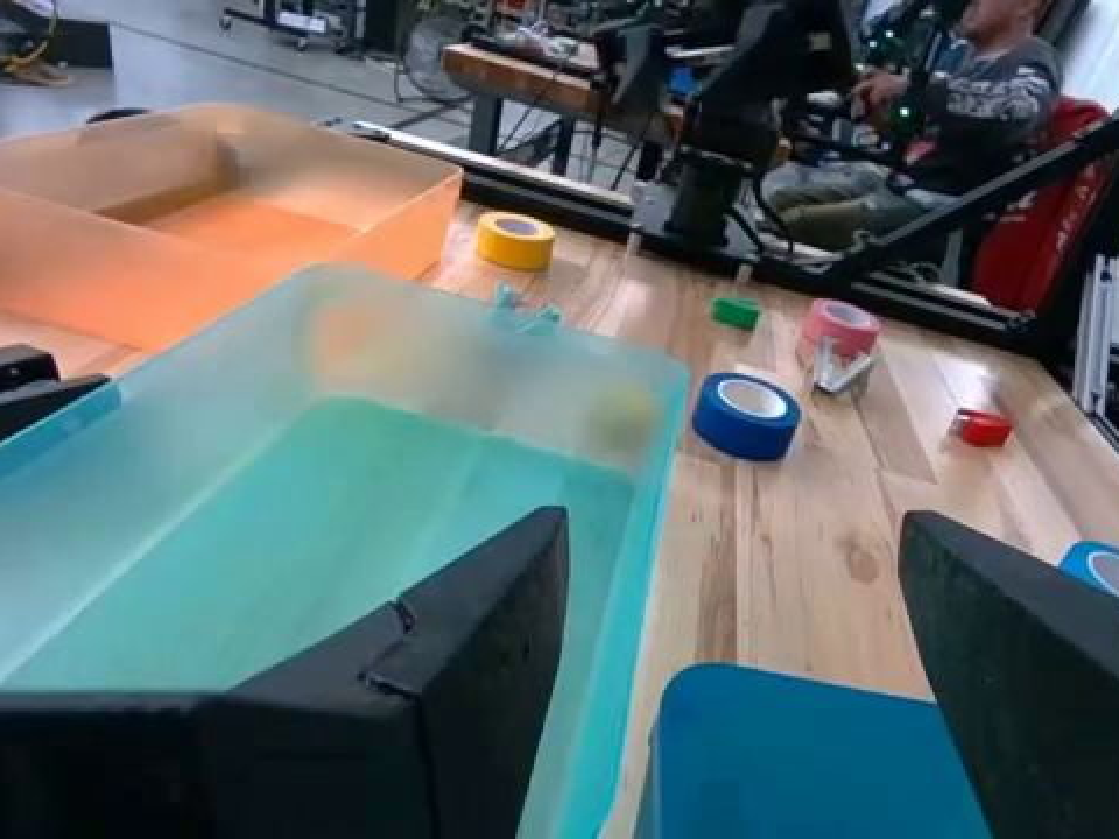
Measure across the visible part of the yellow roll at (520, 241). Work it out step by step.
Physical span ≈ 5.5 cm
Edges: (478, 235), (552, 247)
Span in pixels = √((552 - 478)² + (247 - 235)²) = 75 px
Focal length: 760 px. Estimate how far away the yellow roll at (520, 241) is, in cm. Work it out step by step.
Depth = focal length · physical span / span in pixels = 760 · 5.5 / 75 = 55.7 cm
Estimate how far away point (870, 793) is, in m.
0.235
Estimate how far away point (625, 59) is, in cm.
52.7
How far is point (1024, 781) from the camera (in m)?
0.077
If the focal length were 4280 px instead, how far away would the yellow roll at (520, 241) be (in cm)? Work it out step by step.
Depth = focal length · physical span / span in pixels = 4280 · 5.5 / 75 = 313.9 cm
